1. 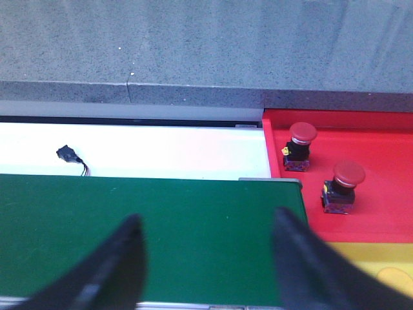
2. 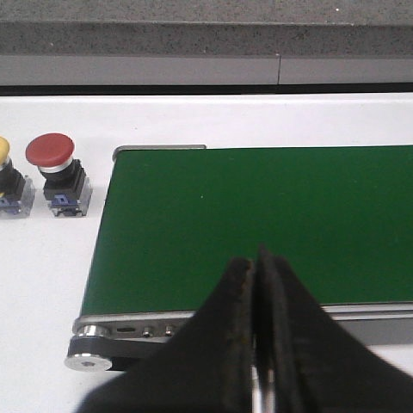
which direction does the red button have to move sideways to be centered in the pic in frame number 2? right
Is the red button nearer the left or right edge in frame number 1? right
